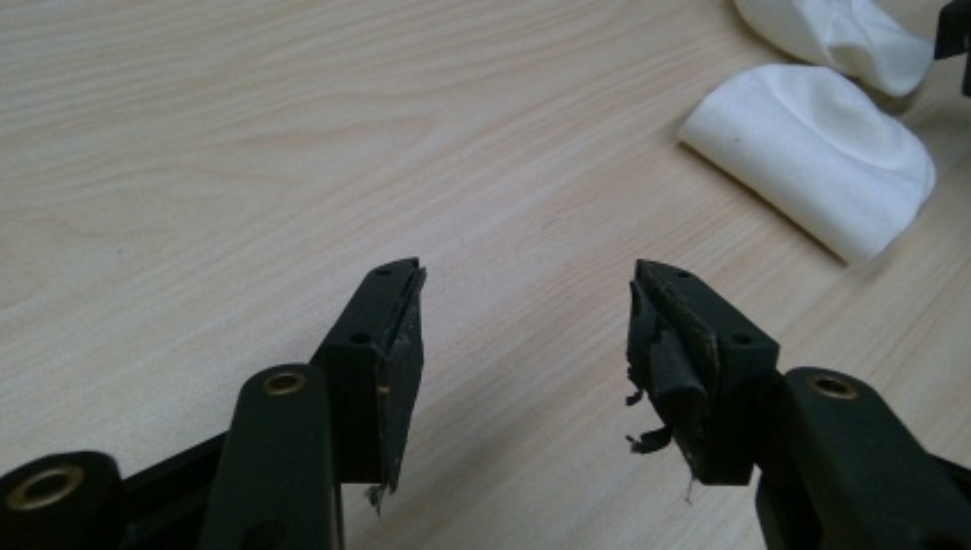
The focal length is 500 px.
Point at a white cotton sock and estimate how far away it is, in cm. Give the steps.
Position in the image: (786, 127)
Endpoints: (728, 83), (912, 219)
Apparent size = √((912 − 728)² + (219 − 83)²) = 229 px
True size ≈ 8.3 cm
Distance from the camera = focal length × true size ÷ apparent size = 500 × 8.3 ÷ 229 = 18.1 cm
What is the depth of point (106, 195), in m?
0.144
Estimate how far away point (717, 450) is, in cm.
7.1
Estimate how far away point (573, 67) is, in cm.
21.8
